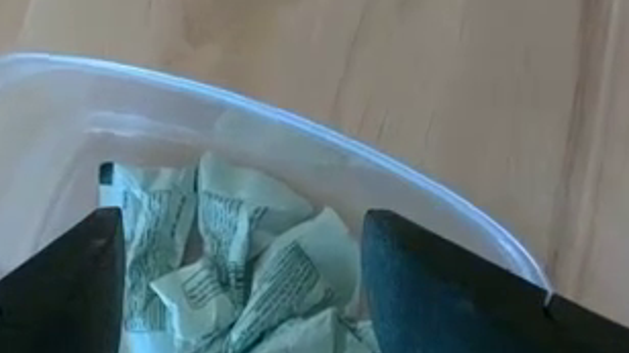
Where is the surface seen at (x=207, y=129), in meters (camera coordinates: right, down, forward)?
(-0.030, -0.013, 0.184)

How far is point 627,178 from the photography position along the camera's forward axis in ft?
0.568

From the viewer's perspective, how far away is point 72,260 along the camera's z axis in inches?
3.20

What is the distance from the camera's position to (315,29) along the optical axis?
186 mm

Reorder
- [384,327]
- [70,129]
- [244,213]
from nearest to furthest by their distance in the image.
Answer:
[384,327] → [244,213] → [70,129]

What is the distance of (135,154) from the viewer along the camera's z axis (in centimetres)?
18.5

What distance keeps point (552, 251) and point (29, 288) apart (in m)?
0.133

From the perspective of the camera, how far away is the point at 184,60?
0.618 ft

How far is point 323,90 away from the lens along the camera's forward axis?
0.183 m

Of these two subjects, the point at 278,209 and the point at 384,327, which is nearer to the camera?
the point at 384,327

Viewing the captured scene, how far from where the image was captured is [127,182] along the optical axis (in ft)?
0.575

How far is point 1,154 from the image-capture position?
0.190 meters

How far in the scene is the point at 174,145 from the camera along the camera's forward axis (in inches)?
7.27

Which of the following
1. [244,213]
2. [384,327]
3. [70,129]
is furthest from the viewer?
[70,129]

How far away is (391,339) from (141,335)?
89mm

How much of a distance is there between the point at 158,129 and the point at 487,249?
92mm

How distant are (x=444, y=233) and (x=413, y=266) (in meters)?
0.086

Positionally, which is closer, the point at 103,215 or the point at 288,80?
the point at 103,215

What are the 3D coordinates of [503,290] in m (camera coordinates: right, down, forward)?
(0.021, 0.013, 0.082)

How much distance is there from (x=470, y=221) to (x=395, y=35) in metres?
0.052

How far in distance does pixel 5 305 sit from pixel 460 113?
0.135 meters

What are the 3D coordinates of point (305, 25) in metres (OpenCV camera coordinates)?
(-0.003, -0.042, 0.186)

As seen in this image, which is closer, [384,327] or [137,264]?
[384,327]
